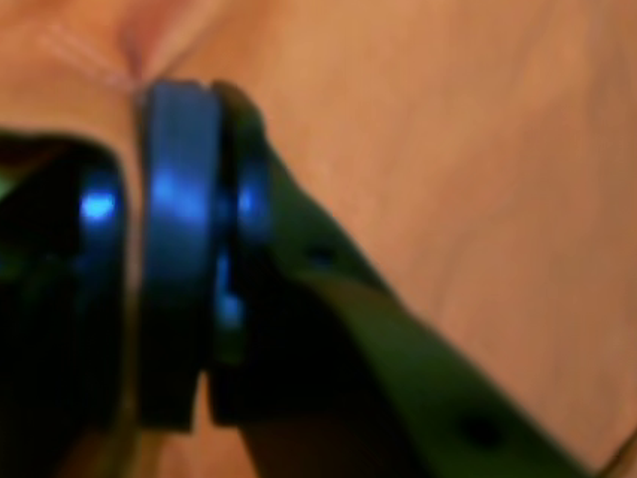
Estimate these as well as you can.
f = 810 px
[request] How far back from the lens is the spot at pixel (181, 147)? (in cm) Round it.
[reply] 10cm.
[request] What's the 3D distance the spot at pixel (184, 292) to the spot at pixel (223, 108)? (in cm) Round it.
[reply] 3cm.
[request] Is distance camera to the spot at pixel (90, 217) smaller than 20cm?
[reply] Yep.
